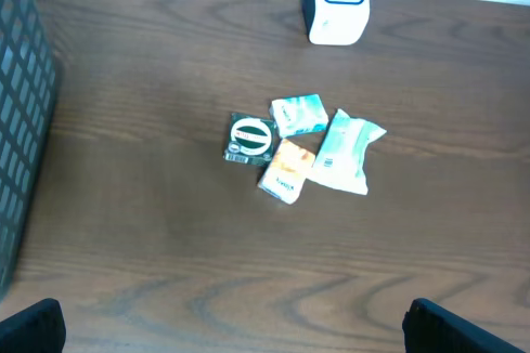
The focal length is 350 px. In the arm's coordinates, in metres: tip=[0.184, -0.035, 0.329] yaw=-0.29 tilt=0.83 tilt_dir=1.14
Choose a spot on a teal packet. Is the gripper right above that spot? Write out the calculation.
Teal packet: at (248, 151)
Going straight down, the gripper lands at: (187, 328)
Gap right in the image: about 0.069 m
Gap up in the image: about 0.223 m
Image right, in the arm's axes = (cos(yaw), sin(yaw)) = (cos(-0.29), sin(-0.29)) = (0.958, -0.286)
Image up, in the arm's axes = (-sin(yaw), cos(yaw)) = (0.286, 0.958)
Move = gap right * image right + gap up * image up = 0.069 * (0.958, -0.286) + 0.223 * (0.286, 0.958) = (0.130, 0.194) m
New position = tip + move = (0.184, -0.035) + (0.130, 0.194) = (0.314, 0.159) m
Length of the move = sqrt(0.130^2 + 0.194^2) = 0.234 m
Lined up (within 0.02 m)? 0.234 >= 0.02, so no
